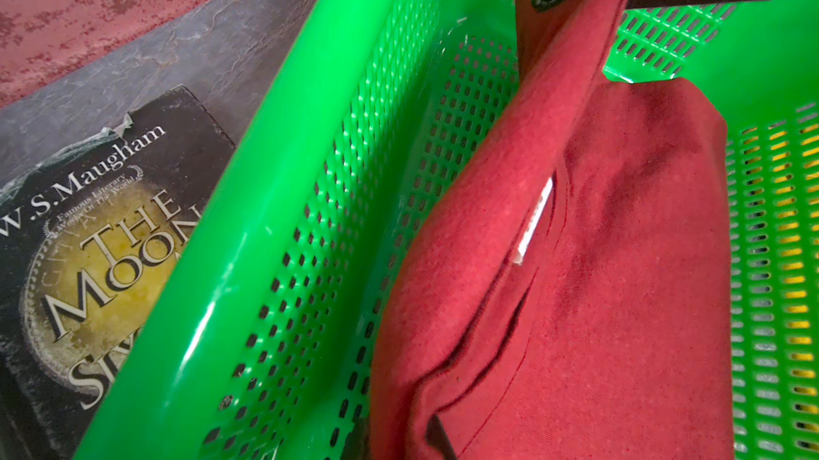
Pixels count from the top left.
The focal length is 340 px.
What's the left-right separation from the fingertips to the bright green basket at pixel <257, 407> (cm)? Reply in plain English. From here, 4.5 cm left.
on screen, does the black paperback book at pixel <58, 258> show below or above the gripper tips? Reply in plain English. In the photo, the black paperback book at pixel <58, 258> is above the gripper tips.
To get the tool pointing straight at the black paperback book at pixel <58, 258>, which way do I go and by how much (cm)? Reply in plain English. It needs 17.5 cm left and 0.3 cm up.
